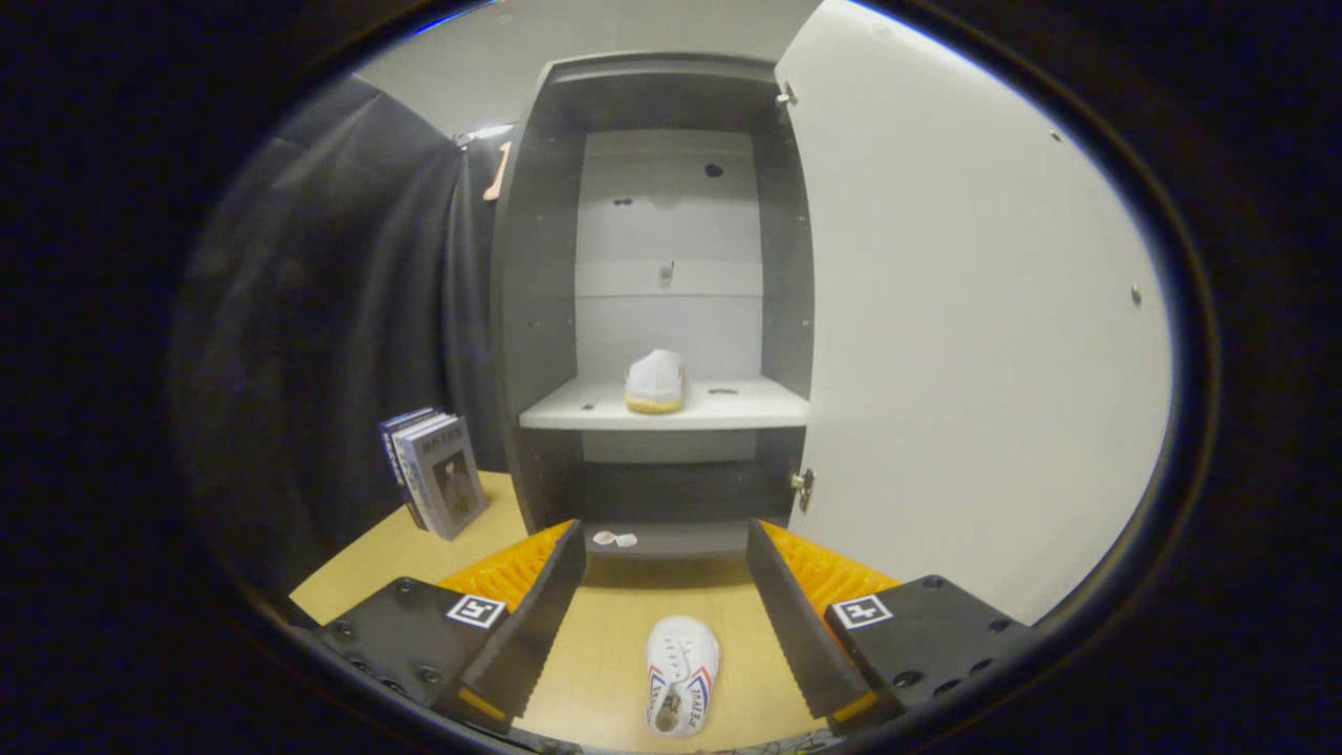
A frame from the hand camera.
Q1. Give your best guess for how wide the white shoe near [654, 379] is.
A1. 5.9 cm.

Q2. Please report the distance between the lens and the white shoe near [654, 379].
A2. 34.1 cm.

